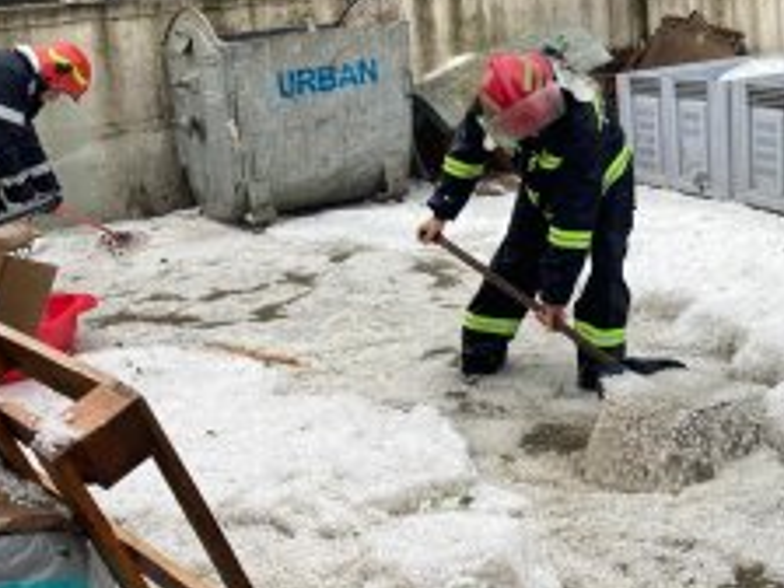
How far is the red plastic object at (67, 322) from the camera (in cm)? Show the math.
Opposite edges: (86, 292), (57, 350)
True size ≈ 30.4 cm
Size in pixels = √((86 - 57)² + (350 - 292)²) = 65 px
Focal length ≈ 1290 px
Depth = focal length × true size / size in pixels = 1290 × 30.4 / 65 = 603.3 cm
